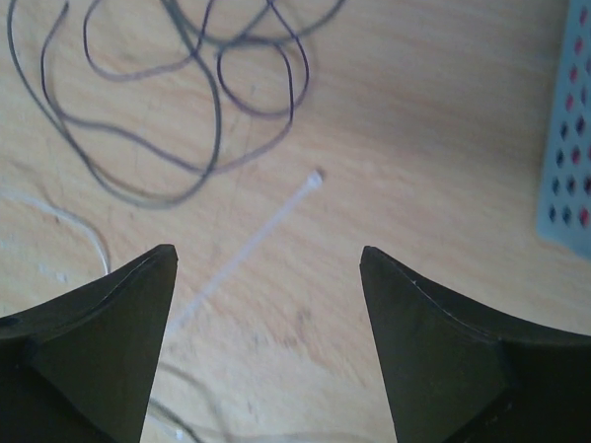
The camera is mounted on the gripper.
Input: how much further forward from the jaw tips to the light blue basket at 565,205
Use m.
Output: 0.043 m
Input: State whether the light blue basket at 565,205 appears left or right of the gripper.
Output: right
